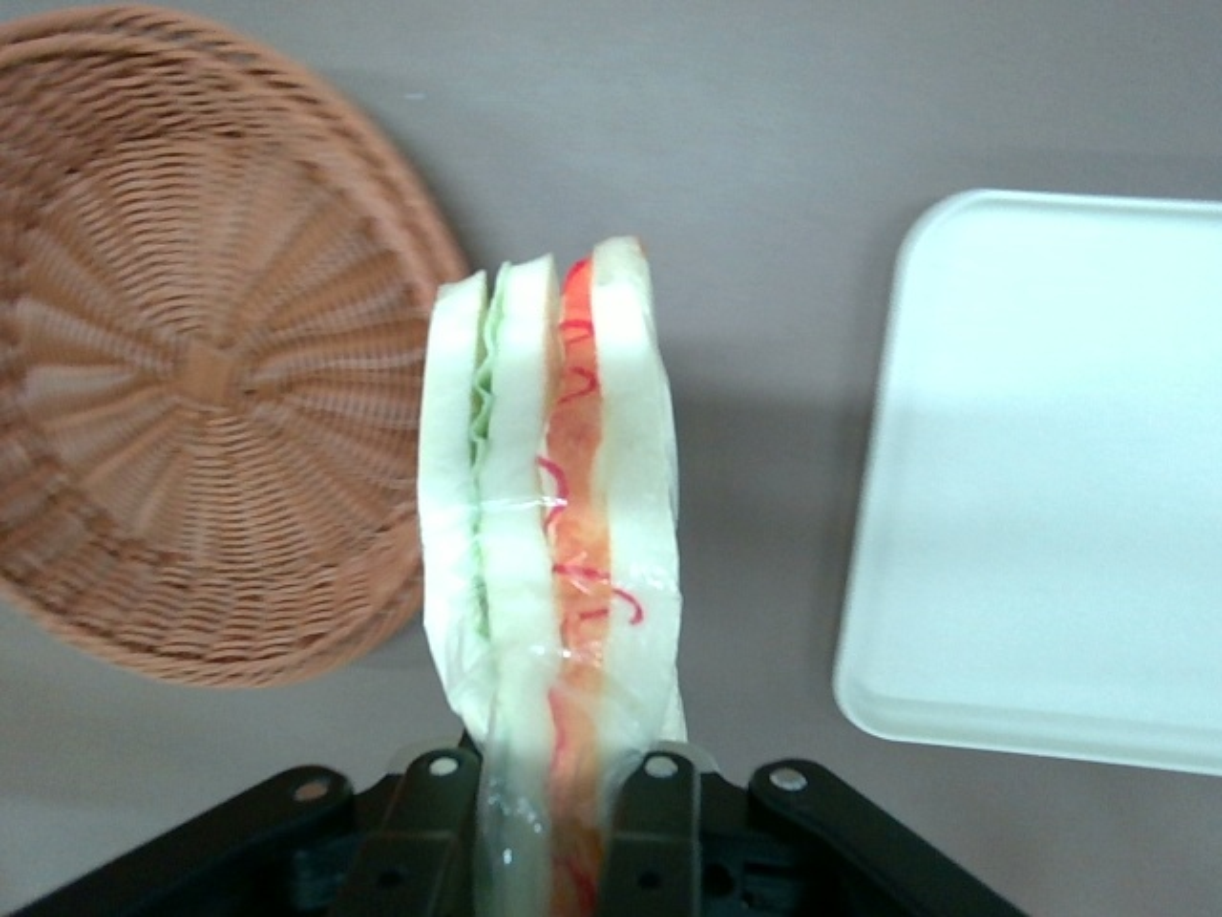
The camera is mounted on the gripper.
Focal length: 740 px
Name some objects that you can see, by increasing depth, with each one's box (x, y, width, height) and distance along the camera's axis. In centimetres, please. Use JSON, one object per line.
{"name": "brown wicker basket", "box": [0, 6, 464, 680], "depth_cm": 34.3}
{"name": "white plastic tray", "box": [834, 191, 388, 583], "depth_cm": 35.6}

